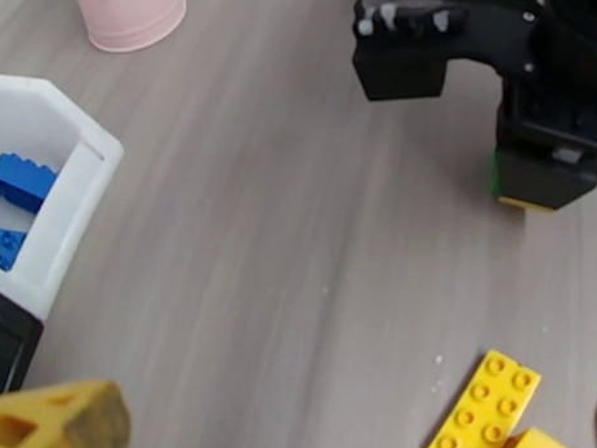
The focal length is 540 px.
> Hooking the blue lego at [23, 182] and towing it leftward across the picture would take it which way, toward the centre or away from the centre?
away from the centre
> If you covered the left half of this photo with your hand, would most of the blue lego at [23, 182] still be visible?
no
